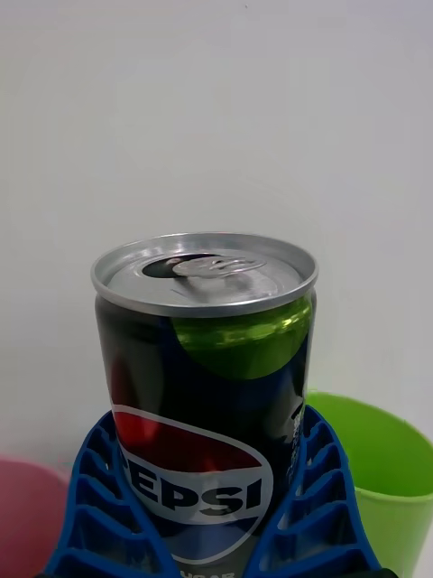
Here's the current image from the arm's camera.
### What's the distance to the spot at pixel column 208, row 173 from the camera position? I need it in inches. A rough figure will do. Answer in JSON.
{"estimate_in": 12}

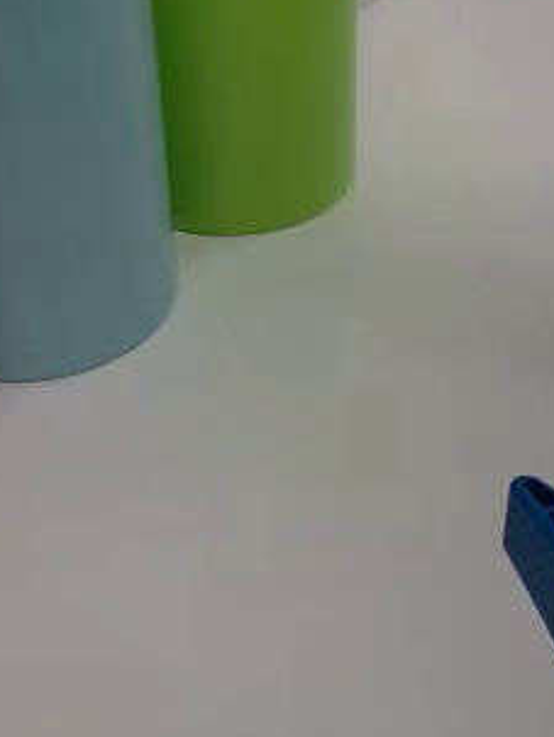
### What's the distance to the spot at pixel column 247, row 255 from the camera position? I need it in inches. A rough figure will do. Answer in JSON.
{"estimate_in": 22}

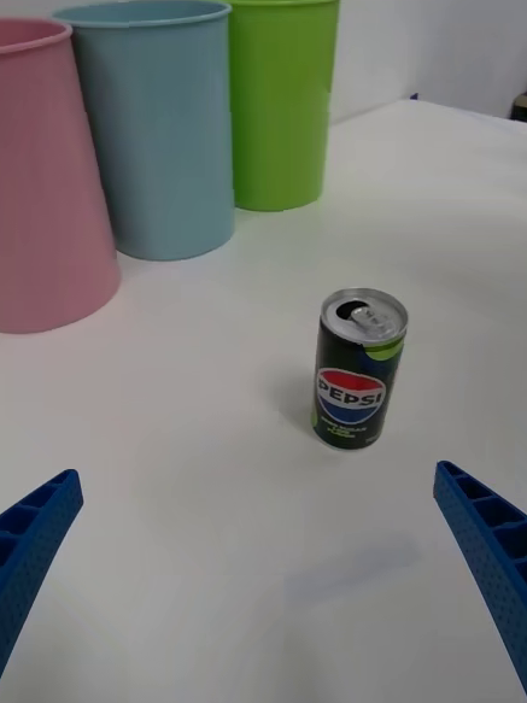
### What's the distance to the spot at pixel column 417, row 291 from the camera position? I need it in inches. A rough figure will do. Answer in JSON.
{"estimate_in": 19}

